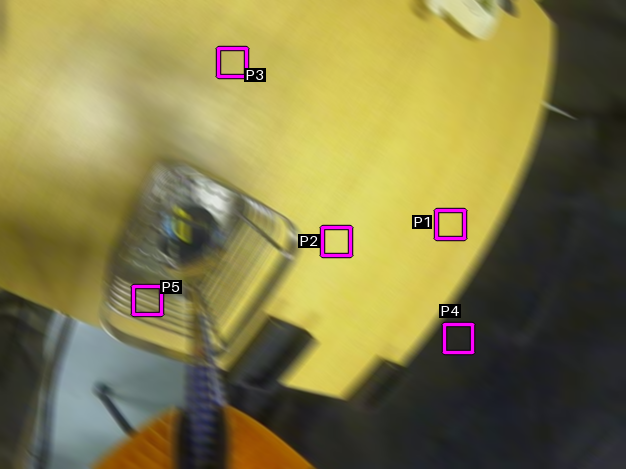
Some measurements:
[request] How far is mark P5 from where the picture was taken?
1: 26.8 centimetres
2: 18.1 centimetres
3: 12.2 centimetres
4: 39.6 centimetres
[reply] 1
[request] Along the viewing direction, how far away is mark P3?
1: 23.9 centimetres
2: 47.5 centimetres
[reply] 1
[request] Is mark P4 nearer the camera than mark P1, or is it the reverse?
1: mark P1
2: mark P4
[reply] 1
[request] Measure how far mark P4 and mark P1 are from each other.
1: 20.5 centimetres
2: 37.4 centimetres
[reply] 2
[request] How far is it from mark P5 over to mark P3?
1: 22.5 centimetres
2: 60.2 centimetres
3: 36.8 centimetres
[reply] 1
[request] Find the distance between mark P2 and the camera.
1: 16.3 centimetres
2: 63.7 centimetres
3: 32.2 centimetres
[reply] 3
